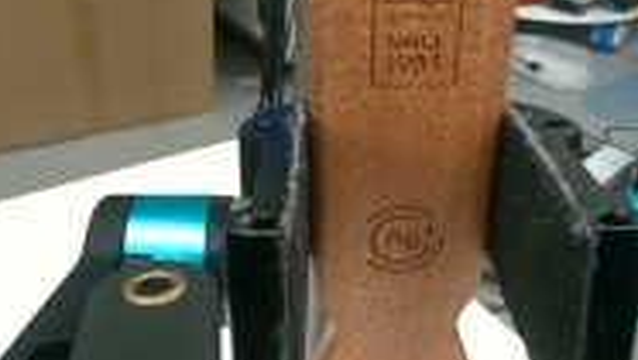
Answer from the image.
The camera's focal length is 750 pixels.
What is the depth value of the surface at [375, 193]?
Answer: Roughly 0.091 metres.
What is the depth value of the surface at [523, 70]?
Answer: Roughly 2.555 metres.
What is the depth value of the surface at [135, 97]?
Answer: Roughly 2.141 metres.
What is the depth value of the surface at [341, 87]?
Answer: Roughly 0.085 metres.
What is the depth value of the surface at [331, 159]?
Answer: Roughly 0.090 metres.
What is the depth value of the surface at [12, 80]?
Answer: Roughly 1.948 metres.
